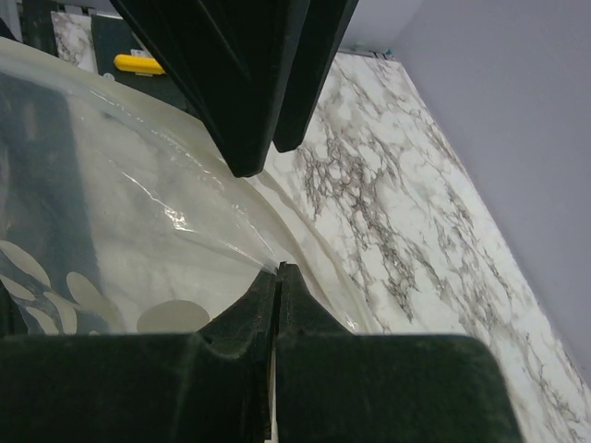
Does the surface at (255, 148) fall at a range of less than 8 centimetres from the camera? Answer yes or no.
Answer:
No
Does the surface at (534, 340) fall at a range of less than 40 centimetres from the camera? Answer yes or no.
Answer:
No
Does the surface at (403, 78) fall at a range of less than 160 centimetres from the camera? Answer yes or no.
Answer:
Yes
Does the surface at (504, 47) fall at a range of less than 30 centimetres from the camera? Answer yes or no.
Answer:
No
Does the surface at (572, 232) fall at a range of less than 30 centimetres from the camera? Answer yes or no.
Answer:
No
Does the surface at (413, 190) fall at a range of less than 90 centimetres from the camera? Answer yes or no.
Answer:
Yes
